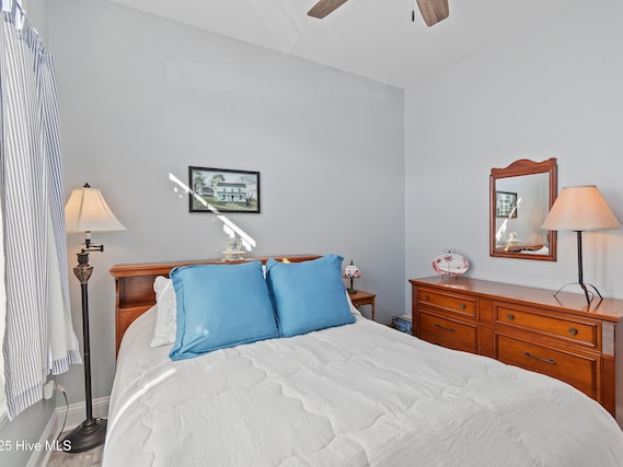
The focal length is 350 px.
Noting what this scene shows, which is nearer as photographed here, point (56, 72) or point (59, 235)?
point (59, 235)

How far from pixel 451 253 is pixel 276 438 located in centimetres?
273

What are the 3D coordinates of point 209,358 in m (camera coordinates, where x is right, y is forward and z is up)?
(-0.48, 1.69, -0.59)

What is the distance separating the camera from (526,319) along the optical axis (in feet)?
7.43

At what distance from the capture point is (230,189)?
2877 millimetres

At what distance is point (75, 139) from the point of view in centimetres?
236

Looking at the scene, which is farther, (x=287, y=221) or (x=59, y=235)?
(x=287, y=221)

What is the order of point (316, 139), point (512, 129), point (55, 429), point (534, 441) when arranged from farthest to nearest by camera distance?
point (316, 139) > point (512, 129) > point (55, 429) > point (534, 441)

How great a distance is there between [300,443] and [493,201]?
2673 mm

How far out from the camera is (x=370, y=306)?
3560mm

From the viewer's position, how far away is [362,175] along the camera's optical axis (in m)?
3.60

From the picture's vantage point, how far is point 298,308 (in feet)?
6.77

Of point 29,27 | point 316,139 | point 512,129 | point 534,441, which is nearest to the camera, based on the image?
point 534,441

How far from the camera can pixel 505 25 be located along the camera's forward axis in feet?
8.81

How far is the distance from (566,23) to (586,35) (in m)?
0.18

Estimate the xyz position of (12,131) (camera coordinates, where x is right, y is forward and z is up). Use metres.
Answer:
(-1.17, 1.42, 0.40)

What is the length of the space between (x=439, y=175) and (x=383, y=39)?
4.48 feet

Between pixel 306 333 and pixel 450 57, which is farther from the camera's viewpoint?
pixel 450 57

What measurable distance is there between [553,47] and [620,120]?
2.47ft

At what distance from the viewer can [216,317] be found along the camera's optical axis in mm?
1830

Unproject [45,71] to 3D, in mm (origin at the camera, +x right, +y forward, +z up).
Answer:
(-1385, 1880, 845)

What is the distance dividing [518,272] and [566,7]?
6.43 ft

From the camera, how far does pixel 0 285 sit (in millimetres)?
1382
